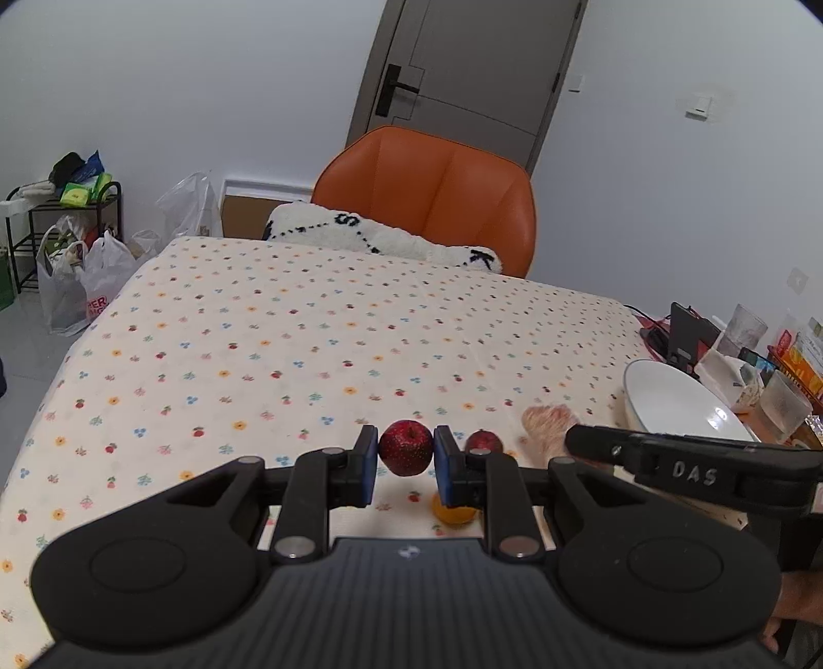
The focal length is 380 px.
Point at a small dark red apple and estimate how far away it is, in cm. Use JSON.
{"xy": [407, 446], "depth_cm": 14.0}
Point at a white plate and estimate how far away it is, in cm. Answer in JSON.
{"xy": [664, 400], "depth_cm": 33.9}
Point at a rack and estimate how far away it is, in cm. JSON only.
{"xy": [107, 198], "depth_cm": 113.8}
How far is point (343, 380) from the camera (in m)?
0.267
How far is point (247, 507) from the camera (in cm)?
7.6
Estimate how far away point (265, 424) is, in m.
0.214
